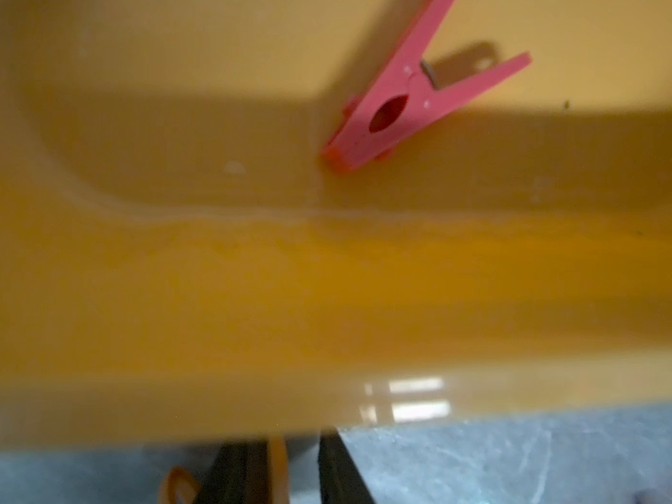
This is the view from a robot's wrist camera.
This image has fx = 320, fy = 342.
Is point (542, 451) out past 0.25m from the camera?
no
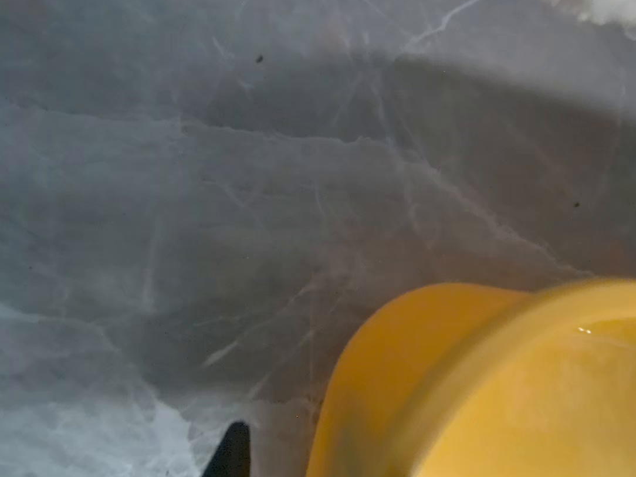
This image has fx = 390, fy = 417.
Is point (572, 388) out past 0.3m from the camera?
no
